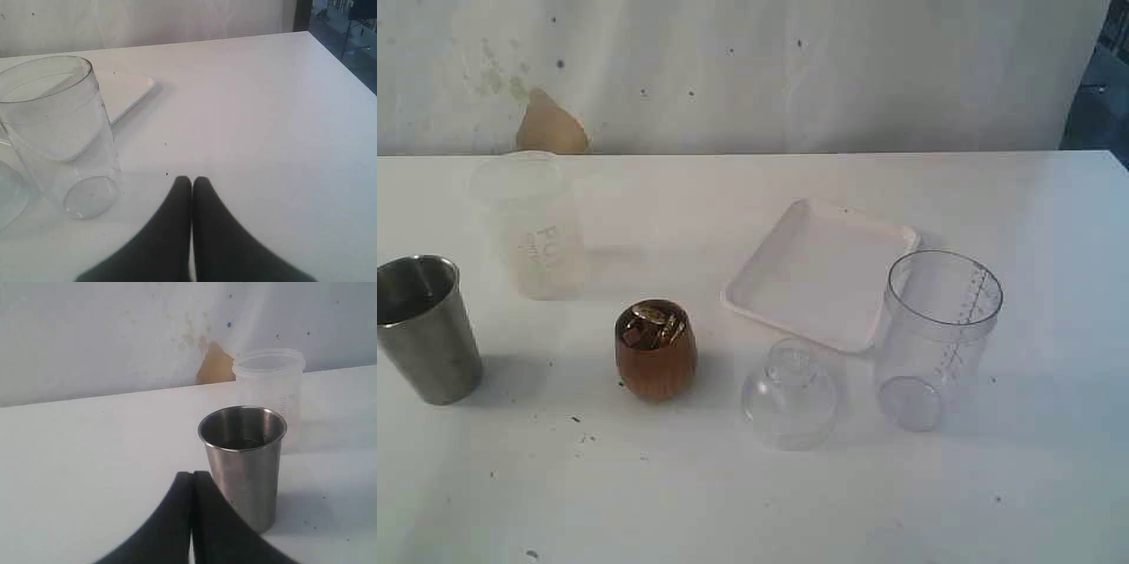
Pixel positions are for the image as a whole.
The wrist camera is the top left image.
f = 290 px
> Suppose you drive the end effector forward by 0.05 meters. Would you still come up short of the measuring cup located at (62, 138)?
yes
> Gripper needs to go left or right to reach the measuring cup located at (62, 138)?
left
